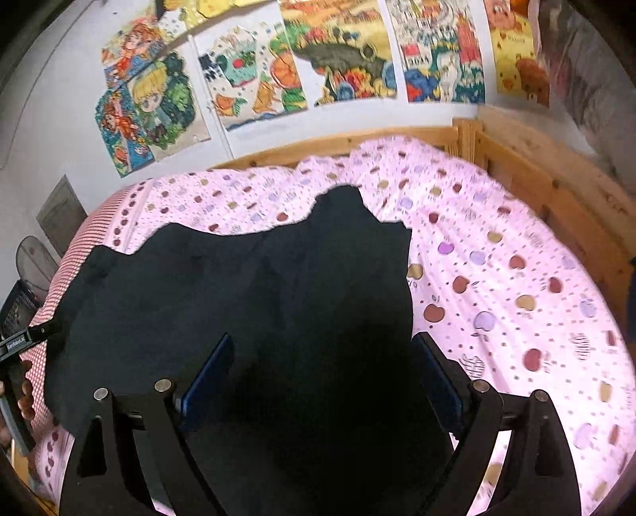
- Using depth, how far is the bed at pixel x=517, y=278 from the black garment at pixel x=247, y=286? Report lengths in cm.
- Around 24.2 centimeters.
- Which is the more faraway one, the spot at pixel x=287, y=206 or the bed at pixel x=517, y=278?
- My answer is the spot at pixel x=287, y=206.
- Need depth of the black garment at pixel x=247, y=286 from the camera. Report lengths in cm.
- The black garment at pixel x=247, y=286 sits about 19.9 centimeters away.
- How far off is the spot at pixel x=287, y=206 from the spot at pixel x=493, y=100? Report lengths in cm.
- Looks like 69.5 centimeters.
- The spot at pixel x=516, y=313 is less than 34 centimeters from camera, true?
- yes
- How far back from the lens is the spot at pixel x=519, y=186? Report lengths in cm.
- Depth: 35.8 centimeters.
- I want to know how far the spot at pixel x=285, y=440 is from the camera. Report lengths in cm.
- The spot at pixel x=285, y=440 sits about 11.4 centimeters away.
